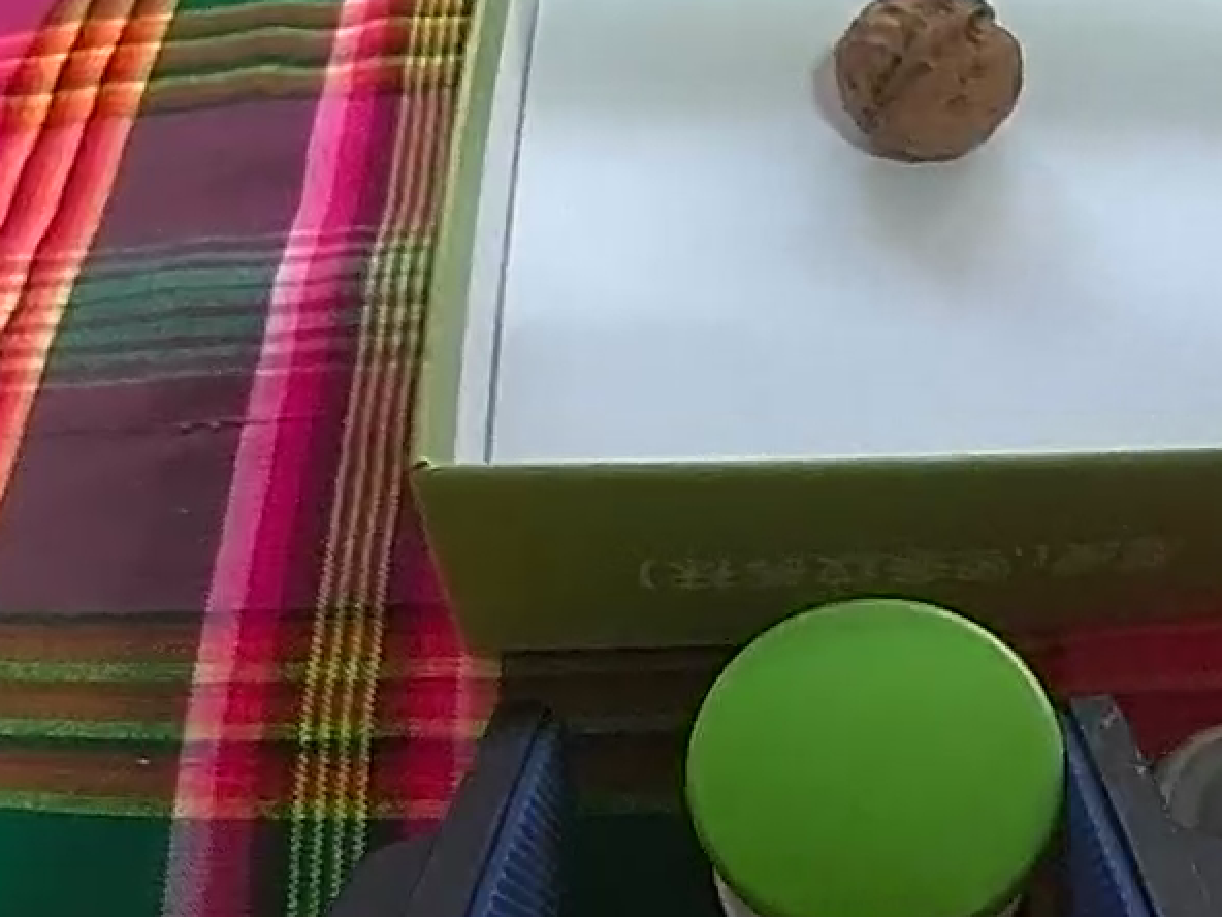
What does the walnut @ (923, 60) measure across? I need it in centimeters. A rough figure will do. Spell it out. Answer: Three centimetres.
